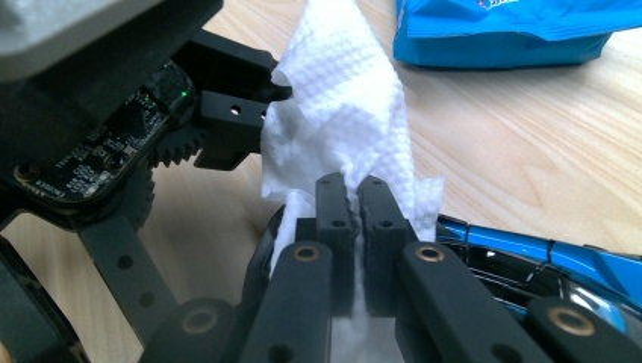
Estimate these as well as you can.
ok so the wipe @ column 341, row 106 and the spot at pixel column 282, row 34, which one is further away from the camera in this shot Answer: the spot at pixel column 282, row 34
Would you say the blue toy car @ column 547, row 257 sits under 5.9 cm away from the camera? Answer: No.
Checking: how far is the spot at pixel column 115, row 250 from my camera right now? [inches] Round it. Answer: About 3 in.
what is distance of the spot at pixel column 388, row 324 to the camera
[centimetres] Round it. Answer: It's about 8 cm away.
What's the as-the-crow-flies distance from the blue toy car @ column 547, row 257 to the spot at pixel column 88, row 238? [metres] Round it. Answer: Best guess: 0.13 m.
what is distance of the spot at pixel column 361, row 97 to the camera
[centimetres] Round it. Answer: Its depth is about 9 cm.
